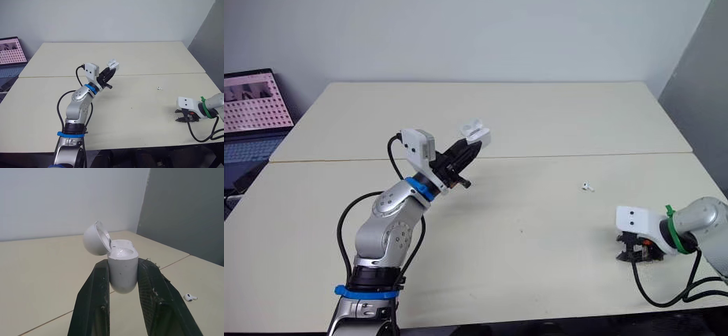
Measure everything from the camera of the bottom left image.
Order the spot at <61, 319> and the open-lidded earbud case at <122, 268> by distance to the camera: which is closest? Answer in JSON. -> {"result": "open-lidded earbud case at <122, 268>"}
Order the spot at <108, 263> and the spot at <106, 292> by distance to the camera: which is closest? Answer in JSON. -> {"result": "spot at <106, 292>"}
Order the spot at <182, 259> and the spot at <151, 263> by distance to the camera: which is closest? Answer in JSON. -> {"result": "spot at <151, 263>"}
Estimate how far from the lens the spot at <105, 269> is. In cm, please. Answer in JSON. -> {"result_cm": 8.0}
